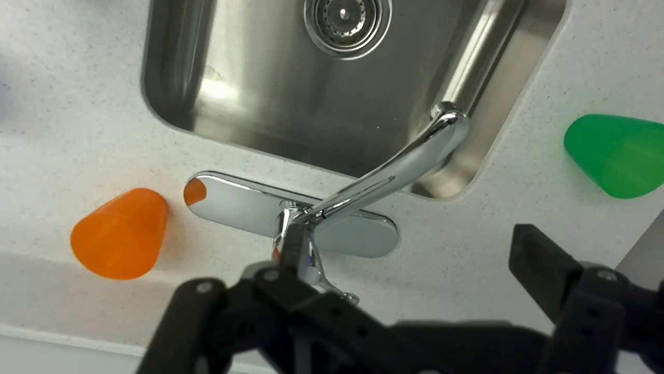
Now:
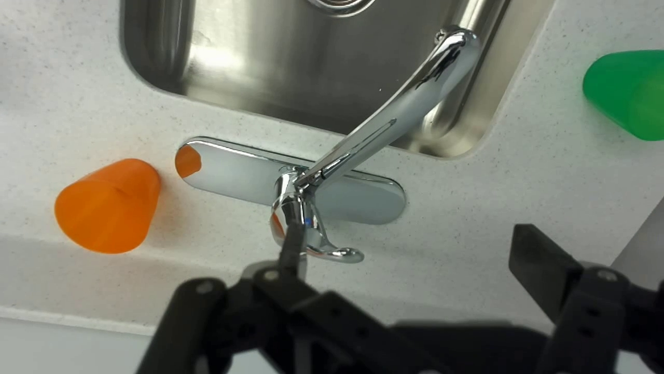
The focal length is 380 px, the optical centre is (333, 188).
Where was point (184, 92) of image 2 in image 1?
[194, 124]
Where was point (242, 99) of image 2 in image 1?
[246, 132]
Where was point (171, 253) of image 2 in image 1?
[173, 276]
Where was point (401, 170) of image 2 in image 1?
[395, 208]
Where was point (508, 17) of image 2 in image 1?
[499, 71]
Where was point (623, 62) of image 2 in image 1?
[600, 125]
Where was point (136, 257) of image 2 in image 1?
[139, 279]
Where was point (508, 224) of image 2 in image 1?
[493, 261]
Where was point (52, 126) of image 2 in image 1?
[69, 155]
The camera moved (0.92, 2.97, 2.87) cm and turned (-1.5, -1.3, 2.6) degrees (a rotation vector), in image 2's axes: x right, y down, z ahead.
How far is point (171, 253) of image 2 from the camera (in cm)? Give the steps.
Match in image 1: (173, 276)
Lens distortion: small
Without the rotation = (173, 276) rotated by (1.5, 1.3, -2.6) degrees = (188, 272)
Disparity in y = 272 - 253 = 19 px
Pixels from centre = 272 - 188 = 84 px
Depth = (focal length · move down - pixels from centre · move ahead) / disparity = (380 · 2.97 - 84 · 2.87) / 19 = (1128.6 - 241.08) / 19 = 887.52 / 19 = 46.7 cm
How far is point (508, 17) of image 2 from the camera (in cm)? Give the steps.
Match in image 1: (499, 71)
Lens distortion: small
Without the rotation = (499, 71) rotated by (1.5, 1.3, -2.6) degrees = (505, 51)
Disparity in y = 51 - 17 = 34 px
Pixels from centre = 51 - 188 = -137 px
Depth = (focal length · move down - pixels from centre · move ahead) / disparity = (380 · 2.97 - (-137) · 2.87) / 34 = (1128.6 - (-393.19)) / 34 = 1521.79 / 34 = 44.8 cm
